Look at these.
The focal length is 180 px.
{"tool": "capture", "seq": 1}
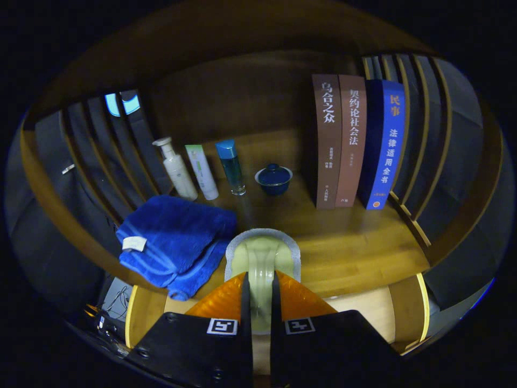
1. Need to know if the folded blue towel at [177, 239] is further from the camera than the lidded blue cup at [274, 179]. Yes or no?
No
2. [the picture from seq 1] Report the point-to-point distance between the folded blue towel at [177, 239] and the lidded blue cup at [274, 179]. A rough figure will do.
21 cm
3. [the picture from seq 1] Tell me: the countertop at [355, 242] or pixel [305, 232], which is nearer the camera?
The countertop at [355, 242]
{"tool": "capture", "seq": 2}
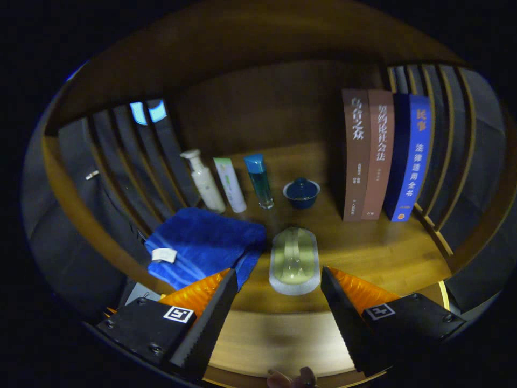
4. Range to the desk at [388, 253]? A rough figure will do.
21 cm
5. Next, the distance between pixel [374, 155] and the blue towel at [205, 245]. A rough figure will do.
30 cm
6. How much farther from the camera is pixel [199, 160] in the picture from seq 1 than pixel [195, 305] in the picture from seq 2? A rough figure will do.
26 cm
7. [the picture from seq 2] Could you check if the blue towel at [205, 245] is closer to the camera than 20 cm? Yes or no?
No
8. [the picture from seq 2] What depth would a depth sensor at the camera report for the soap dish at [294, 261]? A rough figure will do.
20 cm
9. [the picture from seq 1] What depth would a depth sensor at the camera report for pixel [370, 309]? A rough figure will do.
20 cm
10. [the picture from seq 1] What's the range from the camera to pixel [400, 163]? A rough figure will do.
24 cm
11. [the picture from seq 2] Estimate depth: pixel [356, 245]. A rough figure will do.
25 cm
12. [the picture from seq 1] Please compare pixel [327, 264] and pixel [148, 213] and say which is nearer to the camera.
Pixel [327, 264]
